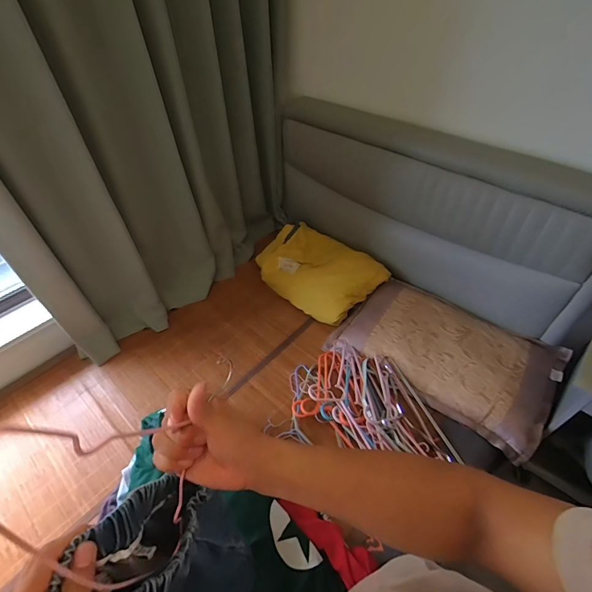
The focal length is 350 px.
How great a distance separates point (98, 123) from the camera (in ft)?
3.183

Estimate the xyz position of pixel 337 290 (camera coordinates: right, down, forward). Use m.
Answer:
(0.164, -0.020, 1.353)

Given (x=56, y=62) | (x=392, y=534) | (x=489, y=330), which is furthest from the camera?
(x=489, y=330)

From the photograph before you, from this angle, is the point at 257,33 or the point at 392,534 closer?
the point at 392,534

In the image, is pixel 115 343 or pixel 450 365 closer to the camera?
pixel 450 365

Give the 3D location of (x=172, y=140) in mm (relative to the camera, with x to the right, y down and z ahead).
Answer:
(-399, -502, 1120)

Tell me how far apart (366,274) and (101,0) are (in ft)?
3.699

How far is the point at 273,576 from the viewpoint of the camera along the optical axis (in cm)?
77.7

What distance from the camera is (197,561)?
1.421ft

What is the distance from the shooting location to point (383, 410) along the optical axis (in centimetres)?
111.1

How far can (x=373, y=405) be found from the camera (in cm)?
109.6

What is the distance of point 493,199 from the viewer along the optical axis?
3.465 feet

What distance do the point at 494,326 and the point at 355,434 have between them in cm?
69.7

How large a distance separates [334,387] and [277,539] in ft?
1.491

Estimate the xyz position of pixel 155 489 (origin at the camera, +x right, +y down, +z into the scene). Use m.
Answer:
(-0.168, 0.232, 0.414)

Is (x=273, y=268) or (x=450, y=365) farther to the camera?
(x=273, y=268)

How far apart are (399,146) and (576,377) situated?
1105mm

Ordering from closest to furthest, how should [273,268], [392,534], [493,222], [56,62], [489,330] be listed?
[392,534] → [56,62] → [493,222] → [489,330] → [273,268]

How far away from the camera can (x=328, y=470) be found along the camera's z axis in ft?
1.221

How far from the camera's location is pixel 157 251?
49.50 inches

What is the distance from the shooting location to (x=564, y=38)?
65.4 cm

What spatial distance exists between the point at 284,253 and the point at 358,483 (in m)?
1.260

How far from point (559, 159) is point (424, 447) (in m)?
0.927
